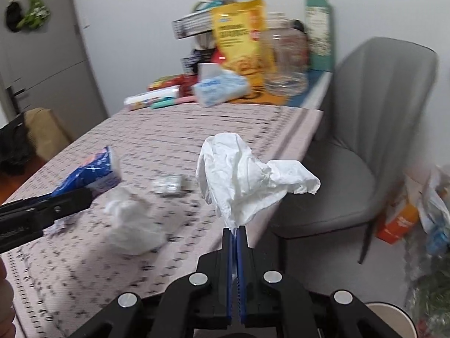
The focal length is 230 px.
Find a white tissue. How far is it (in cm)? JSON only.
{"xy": [240, 185], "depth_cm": 12.5}
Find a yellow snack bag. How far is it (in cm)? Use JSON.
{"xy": [238, 23], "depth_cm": 62.3}
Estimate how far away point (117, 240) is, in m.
0.233
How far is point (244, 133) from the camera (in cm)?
44.1
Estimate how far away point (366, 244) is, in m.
0.809
